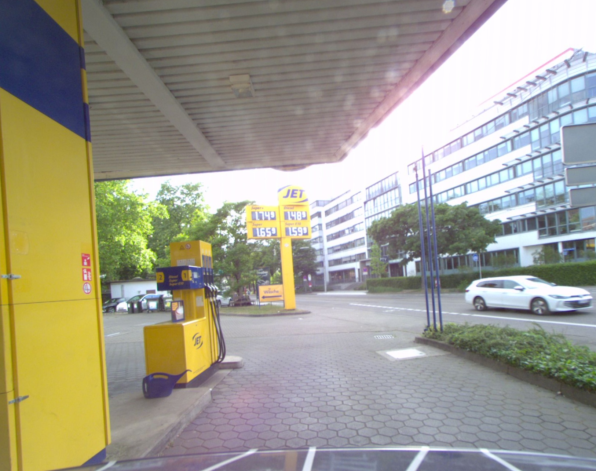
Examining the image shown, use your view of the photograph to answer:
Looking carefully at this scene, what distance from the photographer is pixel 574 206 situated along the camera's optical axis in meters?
6.18

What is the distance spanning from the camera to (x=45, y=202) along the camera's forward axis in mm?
2482

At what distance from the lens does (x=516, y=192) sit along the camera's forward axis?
3719 cm

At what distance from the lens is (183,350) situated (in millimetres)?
4627

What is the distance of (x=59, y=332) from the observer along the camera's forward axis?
2.41 meters

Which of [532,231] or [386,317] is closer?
[386,317]

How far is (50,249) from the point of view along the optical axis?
2444 millimetres

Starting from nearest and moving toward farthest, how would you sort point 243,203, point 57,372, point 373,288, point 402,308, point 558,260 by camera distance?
point 57,372 < point 402,308 < point 243,203 < point 558,260 < point 373,288

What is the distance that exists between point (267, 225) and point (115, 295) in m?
24.1

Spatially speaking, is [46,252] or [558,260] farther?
[558,260]

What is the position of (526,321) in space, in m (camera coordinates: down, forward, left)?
(3.13, 11.51, -8.36)

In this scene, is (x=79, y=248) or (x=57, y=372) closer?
(x=57, y=372)

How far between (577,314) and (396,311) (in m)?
8.32

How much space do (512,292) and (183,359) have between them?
13.2 metres

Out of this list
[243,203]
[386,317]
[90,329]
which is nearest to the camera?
[90,329]

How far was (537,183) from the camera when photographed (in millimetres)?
35049

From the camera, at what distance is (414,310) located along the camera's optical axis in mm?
17897

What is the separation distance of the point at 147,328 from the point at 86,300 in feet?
51.8

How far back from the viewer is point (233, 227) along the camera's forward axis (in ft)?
88.8

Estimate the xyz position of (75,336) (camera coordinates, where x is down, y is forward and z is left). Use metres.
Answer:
(0.78, 2.53, 1.68)

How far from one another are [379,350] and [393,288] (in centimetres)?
3244

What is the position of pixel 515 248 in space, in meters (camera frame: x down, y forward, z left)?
(1.57, 36.94, -24.74)

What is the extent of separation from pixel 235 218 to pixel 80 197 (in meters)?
26.1
